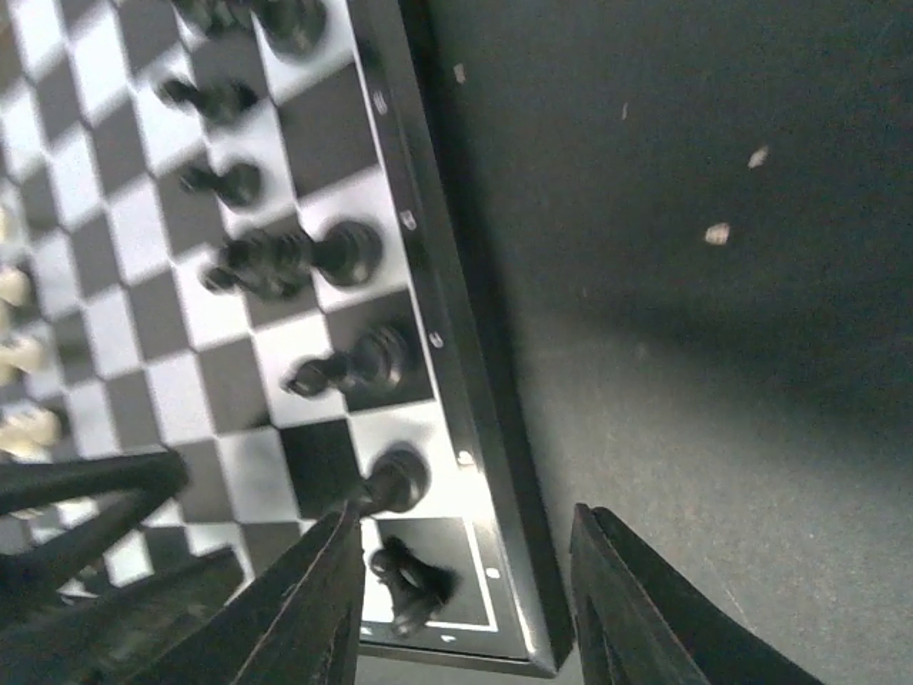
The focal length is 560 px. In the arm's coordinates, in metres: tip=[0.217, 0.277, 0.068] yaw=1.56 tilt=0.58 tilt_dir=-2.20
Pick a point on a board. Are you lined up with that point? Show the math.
Board: pixel (176, 364)
Where the gripper would land: (573, 444)
Error right in the picture ≈ -0.142 m
Error up in the picture ≈ 0.013 m
Picture right, in the arm's axes = (cos(yaw), sin(yaw)) = (cos(1.56), sin(1.56)) = (0.011, 1.000)
Picture up, in the arm's axes = (-sin(yaw), cos(yaw)) = (-1.000, 0.011)
Move = error right × picture right + error up × picture up = -0.142 × (0.011, 1.000) + 0.013 × (-1.000, 0.011) = (-0.015, -0.142) m
Target = tip + move = (0.217, 0.277) + (-0.015, -0.142) = (0.202, 0.135) m
Distance to move = √((-0.015)² + (-0.142)²) = 0.143 m
Lined up (within 0.02 m)? 0.143 ≥ 0.02, so no
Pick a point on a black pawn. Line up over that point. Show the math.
Black pawn: pixel (238, 186)
Where the gripper would land: (573, 444)
Error right in the picture ≈ -0.094 m
Error up in the picture ≈ 0.071 m
Picture right, in the arm's axes = (cos(yaw), sin(yaw)) = (cos(1.56), sin(1.56)) = (0.011, 1.000)
Picture up, in the arm's axes = (-sin(yaw), cos(yaw)) = (-1.000, 0.011)
Move = error right × picture right + error up × picture up = -0.094 × (0.011, 1.000) + 0.071 × (-1.000, 0.011) = (-0.072, -0.093) m
Target = tip + move = (0.217, 0.277) + (-0.072, -0.093) = (0.145, 0.184) m
Distance to move = √((-0.072)² + (-0.093)²) = 0.118 m
Lined up before the move (within 0.02 m)? 0.118 ≥ 0.02, so no
